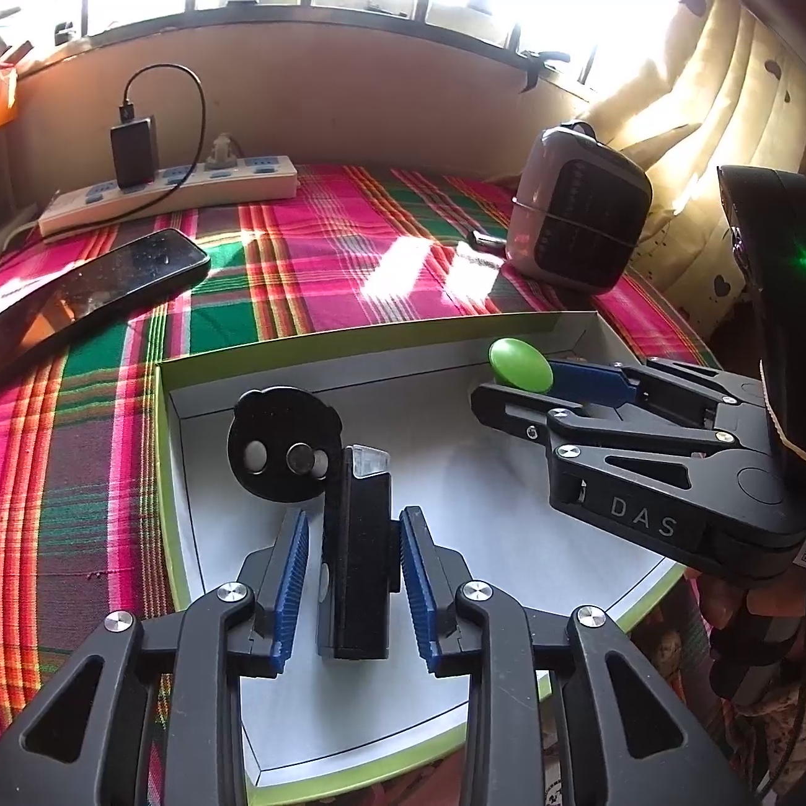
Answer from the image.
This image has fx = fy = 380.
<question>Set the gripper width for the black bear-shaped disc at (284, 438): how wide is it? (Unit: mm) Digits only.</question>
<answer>39</answer>
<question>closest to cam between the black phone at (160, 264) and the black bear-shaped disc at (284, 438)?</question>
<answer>black bear-shaped disc</answer>
